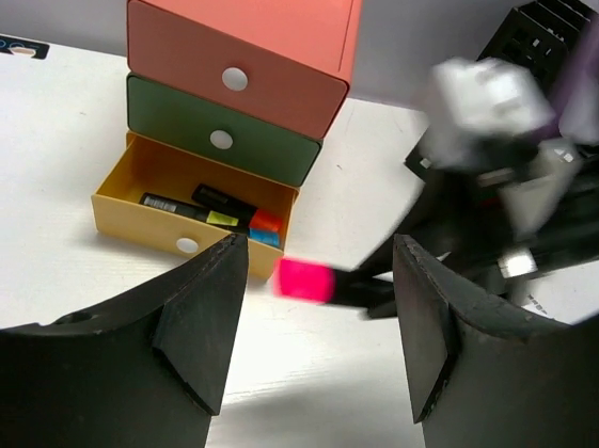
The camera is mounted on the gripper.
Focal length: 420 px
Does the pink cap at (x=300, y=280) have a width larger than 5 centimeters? no
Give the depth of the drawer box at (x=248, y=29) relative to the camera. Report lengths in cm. about 35.0 centimeters
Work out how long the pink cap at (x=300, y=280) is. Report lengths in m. about 0.038 meters
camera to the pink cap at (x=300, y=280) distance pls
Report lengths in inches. about 10.1 inches
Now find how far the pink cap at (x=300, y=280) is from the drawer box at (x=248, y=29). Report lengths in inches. about 8.6 inches
